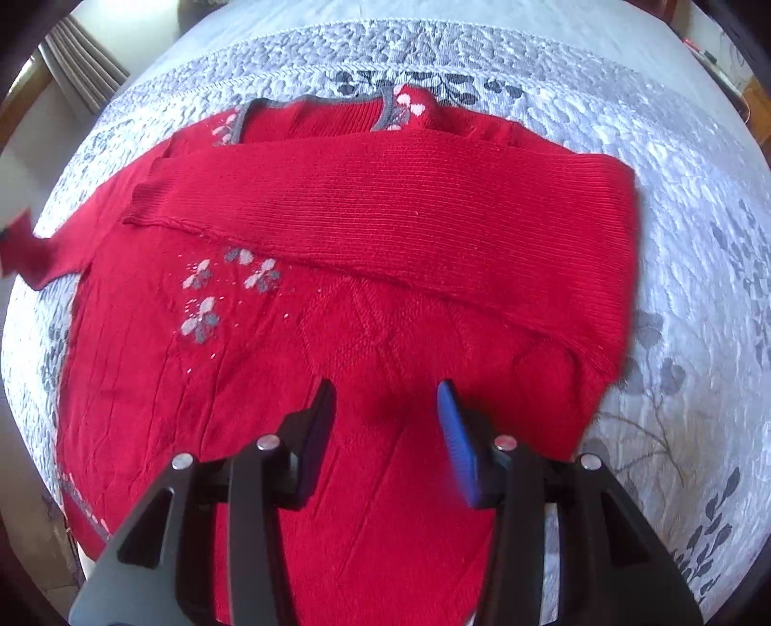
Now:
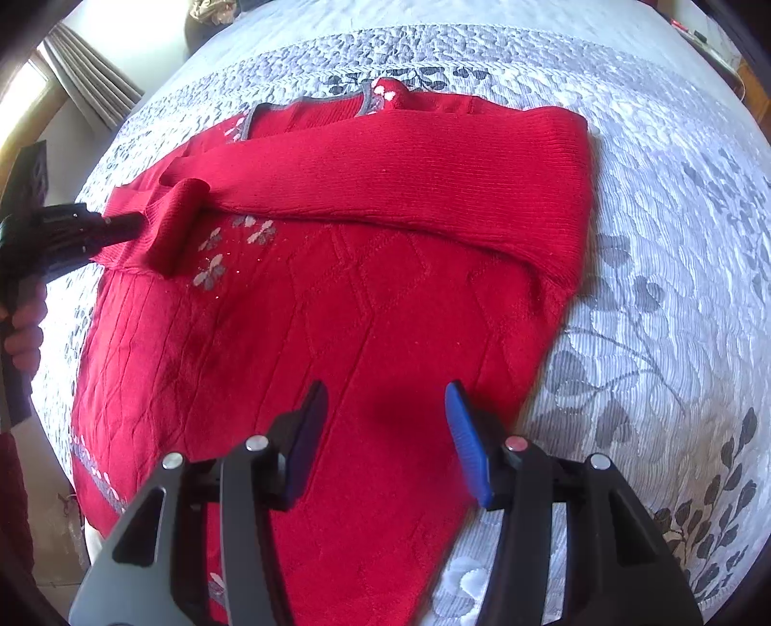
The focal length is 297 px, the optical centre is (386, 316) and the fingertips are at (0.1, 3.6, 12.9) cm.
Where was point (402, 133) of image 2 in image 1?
[435, 163]
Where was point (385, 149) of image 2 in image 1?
[416, 183]
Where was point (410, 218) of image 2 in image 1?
[451, 285]
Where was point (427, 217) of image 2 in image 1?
[470, 286]
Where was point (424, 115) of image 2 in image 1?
[461, 142]
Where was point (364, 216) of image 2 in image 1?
[395, 276]
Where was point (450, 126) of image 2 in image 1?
[492, 161]
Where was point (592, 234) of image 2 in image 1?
[630, 311]
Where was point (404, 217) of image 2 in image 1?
[444, 283]
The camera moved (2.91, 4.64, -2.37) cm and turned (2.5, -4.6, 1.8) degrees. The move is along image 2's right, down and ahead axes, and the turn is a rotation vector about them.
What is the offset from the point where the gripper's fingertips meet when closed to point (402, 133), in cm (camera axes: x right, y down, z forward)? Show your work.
Same point in image 1: (435, 163)
Lens distortion: large, but it mostly cancels out here
With the camera's turn undone = (435, 163) rotated by (-2.5, 4.6, -1.8) degrees = (454, 175)
Parallax in x = 454 - 402 = 52 px
Pixels from centre = 454 - 386 = 68 px
Depth = (focal length * move right - pixels from centre * move ahead) / parallax = (297 * 2.91 - 68 * (-2.37)) / 52 = (864.27 - (-161.16)) / 52 = 1025.43 / 52 = 19.7 cm
Right of the camera ≈ 1.2 cm
Down from the camera ≈ -14.2 cm
Offset = (right, down, depth) - fingertips = (1.2, -14.2, 19.7) - (0.1, 3.6, 12.9) = (1.1, -17.8, 6.8) cm
Is that point where the fingertips would close? no
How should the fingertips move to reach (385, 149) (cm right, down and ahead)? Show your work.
Same point in image 1: (416, 183)
Lens distortion: large, but it mostly cancels out here
With the camera's turn undone = (416, 183) rotated by (-2.5, 4.6, -1.8) degrees = (436, 196)
Parallax in x = 436 - 385 = 51 px
Pixels from centre = 436 - 386 = 50 px
Depth = (focal length * move right - pixels from centre * move ahead) / parallax = (297 * 2.91 - 50 * (-2.37)) / 51 = (864.27 - (-118.5)) / 51 = 982.77 / 51 = 19.3 cm
Right of the camera ≈ -0.1 cm
Down from the camera ≈ -12.2 cm
Offset = (right, down, depth) - fingertips = (-0.1, -12.2, 19.3) - (0.1, 3.6, 12.9) = (-0.2, -15.8, 6.4) cm
Is that point where the fingertips would close? no
